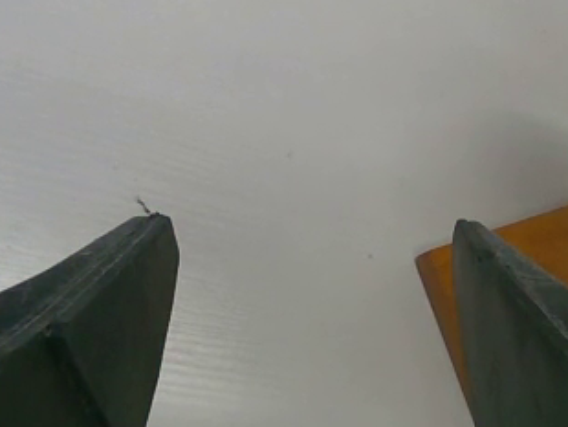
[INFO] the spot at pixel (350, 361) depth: 36.8 centimeters.
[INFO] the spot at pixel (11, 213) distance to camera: 34.1 centimeters.
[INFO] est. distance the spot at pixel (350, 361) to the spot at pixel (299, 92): 14.8 centimeters.
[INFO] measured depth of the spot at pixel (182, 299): 35.3 centimeters.
